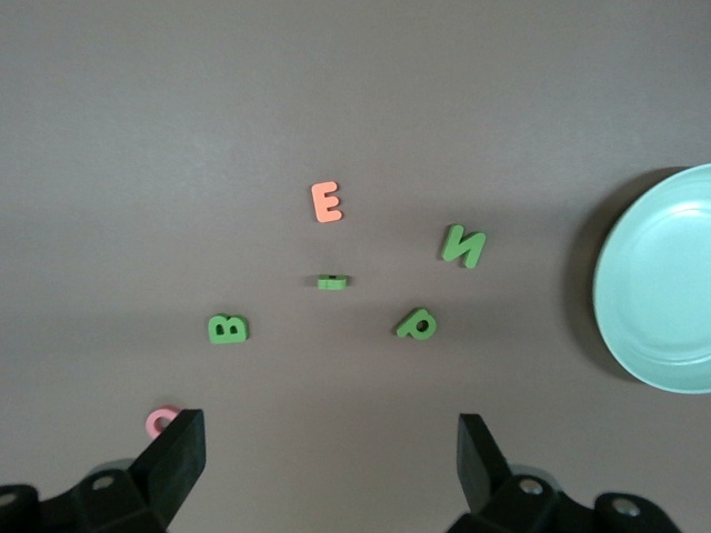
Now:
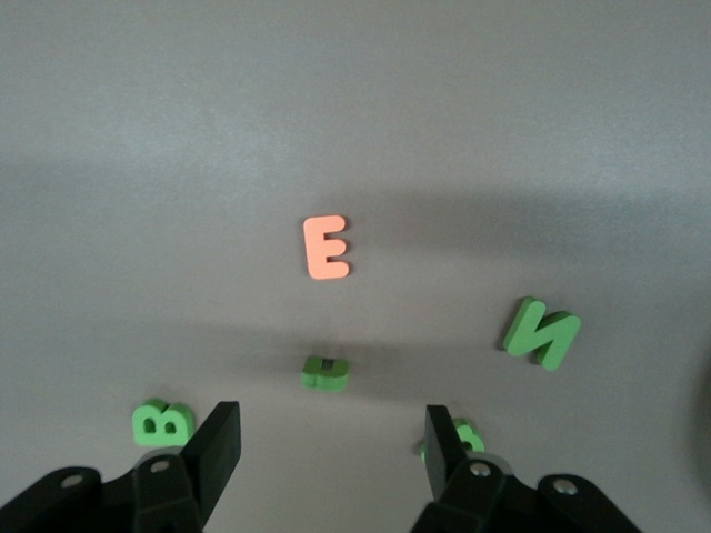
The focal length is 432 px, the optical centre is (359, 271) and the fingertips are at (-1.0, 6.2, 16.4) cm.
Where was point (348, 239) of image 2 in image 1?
[339, 196]
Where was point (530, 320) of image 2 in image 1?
[454, 237]
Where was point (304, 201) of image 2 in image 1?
[310, 174]
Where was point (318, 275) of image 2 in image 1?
[323, 220]
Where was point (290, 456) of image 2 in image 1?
[312, 344]
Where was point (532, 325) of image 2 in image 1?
[456, 241]
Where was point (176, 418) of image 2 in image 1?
[237, 322]
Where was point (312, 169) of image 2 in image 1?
[314, 154]
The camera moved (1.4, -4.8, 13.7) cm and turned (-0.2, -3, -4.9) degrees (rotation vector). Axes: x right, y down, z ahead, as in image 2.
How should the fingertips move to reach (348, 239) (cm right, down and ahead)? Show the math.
In image 1: (339, 196)
Lens distortion: small
Corrected for the turn = (339, 196) rotated by (0.2, 3, 4.9) degrees = (368, 194)
Parallax in y = 194 - 239 = -45 px
Pixels from centre = 194 - 271 = -77 px
Depth = (focal length · move down - pixels from centre · move ahead) / parallax = (432 · (-4.8) - (-77) · 13.7) / (-45) = (-2073.6 - (-1054.9)) / (-45) = -1018.7 / (-45) = 22.6 cm
Right of the camera = (x - centre x) · depth / focal length = (348 - 359) · 22.6 / 432 = -0.6 cm
Down from the camera = (y - centre y) · depth / focal length = (239 - 271) · 22.6 / 432 = -1.7 cm
Offset = (right, down, depth) - fingertips = (-0.6, -1.7, 22.6) - (-1.0, 6.2, 16.4) = (0.4, -7.9, 6.2) cm
If I closed now, would that point be between the fingertips? no
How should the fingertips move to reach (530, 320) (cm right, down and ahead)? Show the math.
In image 1: (454, 237)
Lens distortion: small
Corrected for the turn = (454, 237) rotated by (0.2, 3, 4.9) degrees = (481, 244)
Parallax in y = 244 - 320 = -76 px
Pixels from centre = 244 - 271 = -27 px
Depth = (focal length · move down - pixels from centre · move ahead) / parallax = (432 · (-4.8) - (-27) · 13.7) / (-76) = (-2073.6 - (-369.9)) / (-76) = -1703.7 / (-76) = 22.4 cm
Right of the camera = (x - centre x) · depth / focal length = (530 - 359) · 22.4 / 432 = 8.9 cm
Down from the camera = (y - centre y) · depth / focal length = (320 - 271) · 22.4 / 432 = 2.5 cm
Offset = (right, down, depth) - fingertips = (8.9, 2.5, 22.4) - (-1.0, 6.2, 16.4) = (9.9, -3.7, 6.0) cm
If I closed now, would that point be between the fingertips? no
